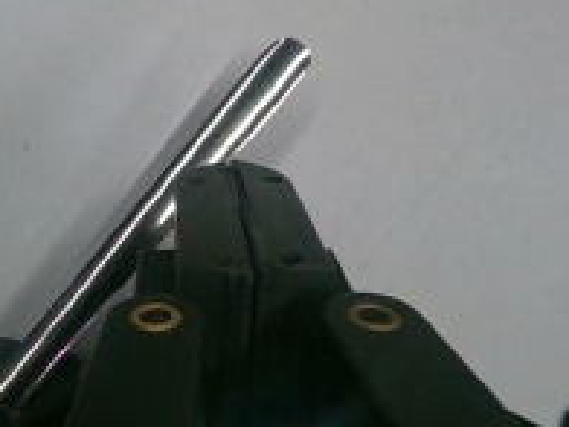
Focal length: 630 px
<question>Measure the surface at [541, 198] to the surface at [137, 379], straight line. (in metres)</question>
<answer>0.139 metres</answer>
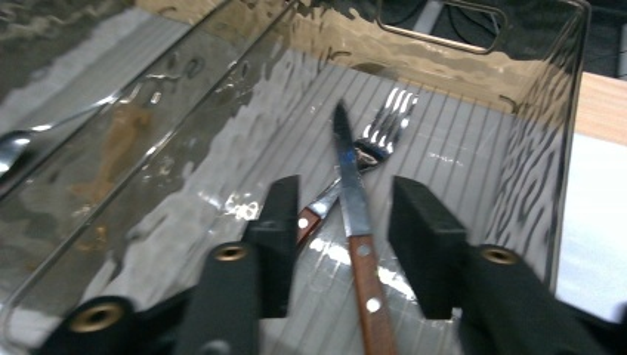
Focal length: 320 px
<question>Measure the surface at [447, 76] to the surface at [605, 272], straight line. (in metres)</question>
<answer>0.155 metres</answer>
